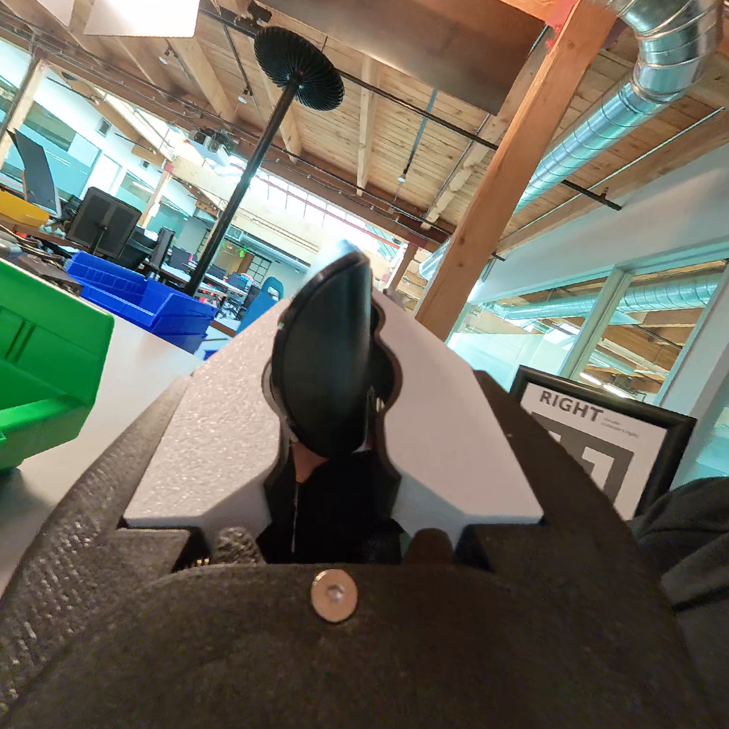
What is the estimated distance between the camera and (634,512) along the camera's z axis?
565 millimetres

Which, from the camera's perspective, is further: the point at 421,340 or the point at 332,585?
the point at 421,340

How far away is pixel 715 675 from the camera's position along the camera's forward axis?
22.7cm

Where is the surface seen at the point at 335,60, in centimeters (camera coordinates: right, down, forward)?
(-29.2, -290.5, 342.6)

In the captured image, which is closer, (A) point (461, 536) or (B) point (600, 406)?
(A) point (461, 536)

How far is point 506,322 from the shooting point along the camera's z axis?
495.6cm

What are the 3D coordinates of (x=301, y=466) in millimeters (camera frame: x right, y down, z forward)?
(-20, 31, 118)

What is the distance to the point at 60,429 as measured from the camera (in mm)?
203

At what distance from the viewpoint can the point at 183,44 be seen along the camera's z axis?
3.965 metres

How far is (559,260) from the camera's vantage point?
3886 mm

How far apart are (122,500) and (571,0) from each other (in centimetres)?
262.6

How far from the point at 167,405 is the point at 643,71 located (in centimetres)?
239.8

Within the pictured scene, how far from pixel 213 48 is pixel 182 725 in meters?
5.910

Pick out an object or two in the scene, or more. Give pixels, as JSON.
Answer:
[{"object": "blue bin", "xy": [143, 300]}]

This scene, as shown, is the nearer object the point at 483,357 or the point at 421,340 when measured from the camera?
the point at 421,340

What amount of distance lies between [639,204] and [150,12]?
3591 millimetres

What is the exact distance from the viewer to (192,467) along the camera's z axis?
0.071 metres

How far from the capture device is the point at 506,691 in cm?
4.6
